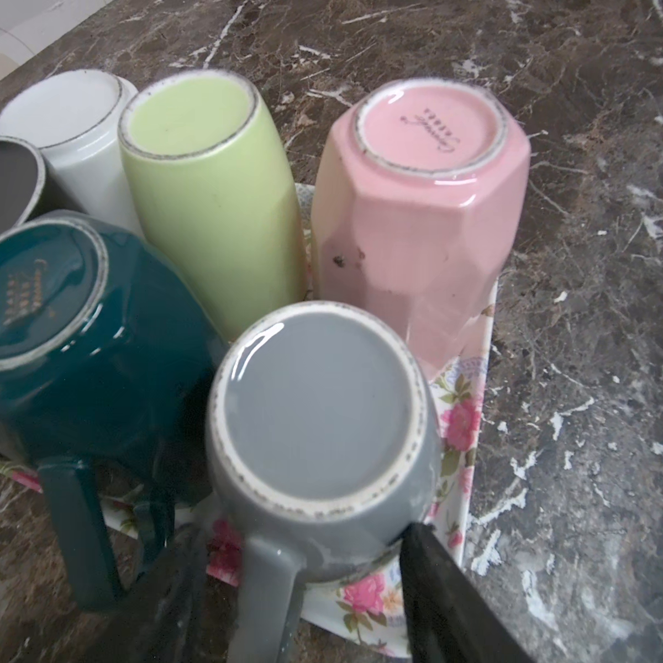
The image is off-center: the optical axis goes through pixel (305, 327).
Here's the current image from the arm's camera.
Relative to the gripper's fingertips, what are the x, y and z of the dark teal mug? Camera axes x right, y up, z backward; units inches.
(-2.3, 1.9, 0.1)

